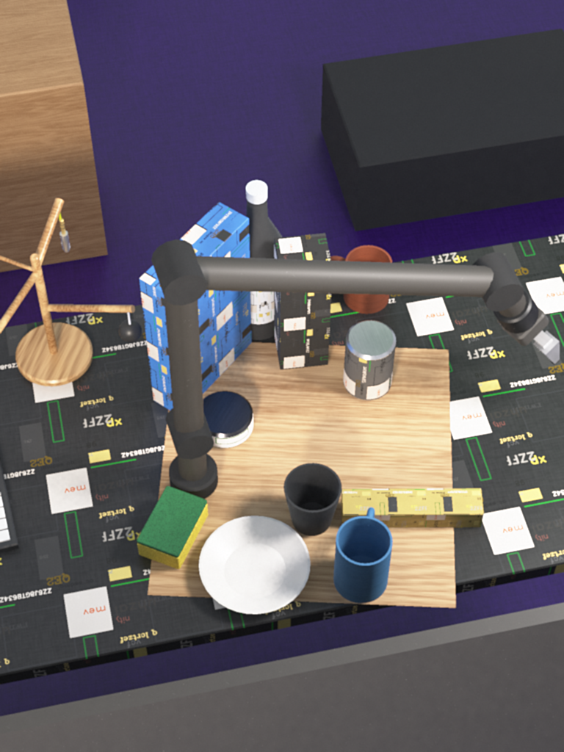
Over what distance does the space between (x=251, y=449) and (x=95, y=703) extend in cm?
63.6

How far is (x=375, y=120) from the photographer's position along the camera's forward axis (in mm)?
3481

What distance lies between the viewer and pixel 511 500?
6.861 ft

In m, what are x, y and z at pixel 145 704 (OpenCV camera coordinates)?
(-0.149, 0.359, 1.578)

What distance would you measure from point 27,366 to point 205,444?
1.252 feet

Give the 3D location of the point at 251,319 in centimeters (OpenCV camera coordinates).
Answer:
(-4.7, -8.8, 222.5)

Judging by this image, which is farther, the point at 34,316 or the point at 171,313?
the point at 34,316

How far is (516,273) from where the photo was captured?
2347 mm

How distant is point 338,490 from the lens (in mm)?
2013

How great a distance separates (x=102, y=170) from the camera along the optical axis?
369.7 cm

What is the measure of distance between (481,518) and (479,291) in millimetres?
346

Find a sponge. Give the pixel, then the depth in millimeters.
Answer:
(172, 527), 2016 millimeters

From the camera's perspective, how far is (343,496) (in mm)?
2050

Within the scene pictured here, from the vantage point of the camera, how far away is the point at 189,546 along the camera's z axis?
6.655ft

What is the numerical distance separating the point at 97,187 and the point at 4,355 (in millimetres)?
1160

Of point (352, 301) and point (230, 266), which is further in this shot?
point (352, 301)

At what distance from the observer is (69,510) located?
2.080 meters

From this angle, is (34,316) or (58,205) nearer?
(58,205)

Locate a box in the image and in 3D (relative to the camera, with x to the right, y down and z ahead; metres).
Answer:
(416,507), at (0.189, 0.185, 2.041)
